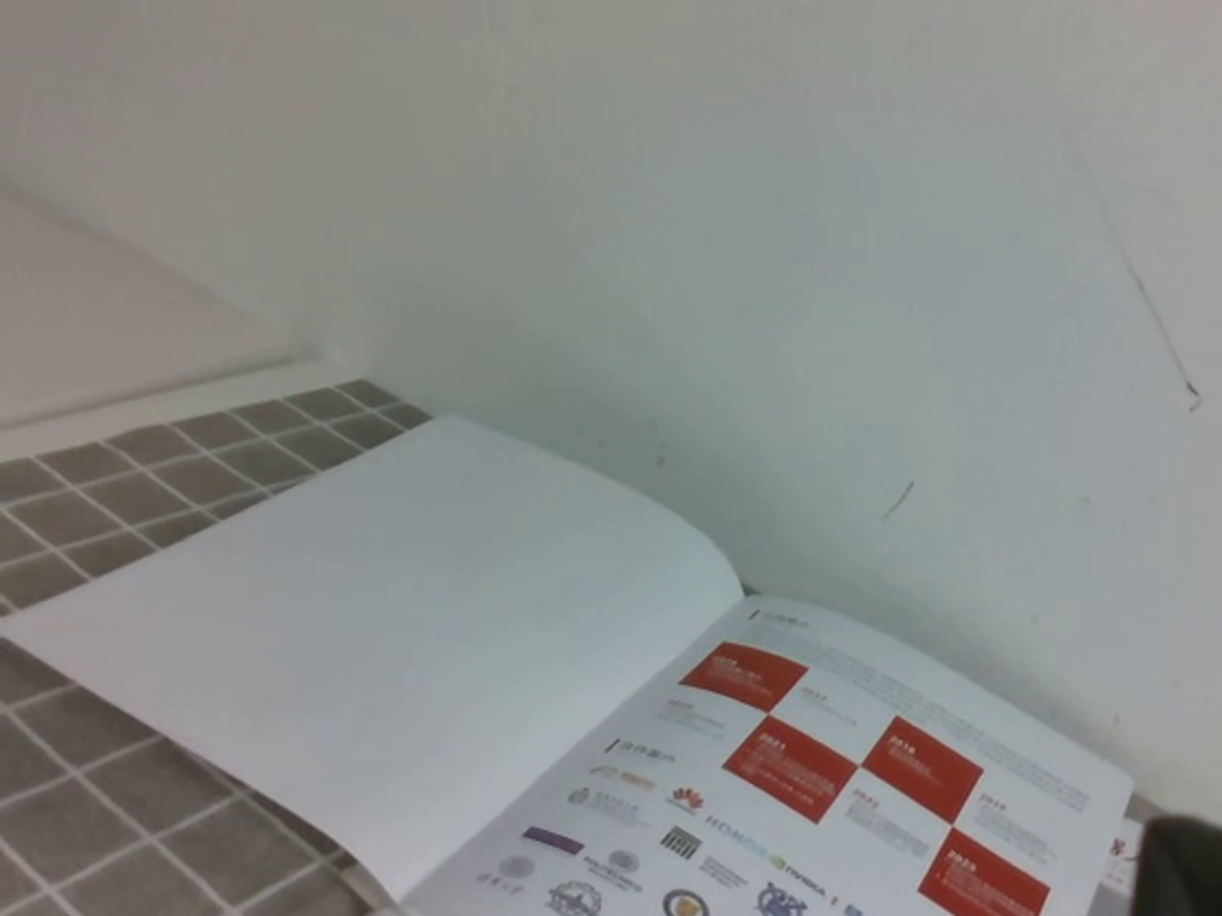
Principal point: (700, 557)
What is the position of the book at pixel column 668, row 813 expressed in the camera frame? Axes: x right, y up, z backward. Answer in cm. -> (-1.3, -10.4, -54.0)
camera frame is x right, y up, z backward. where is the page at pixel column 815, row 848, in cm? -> (4.8, -12.0, -54.9)
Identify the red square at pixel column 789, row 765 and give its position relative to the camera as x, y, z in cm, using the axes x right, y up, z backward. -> (3.9, -9.2, -58.7)
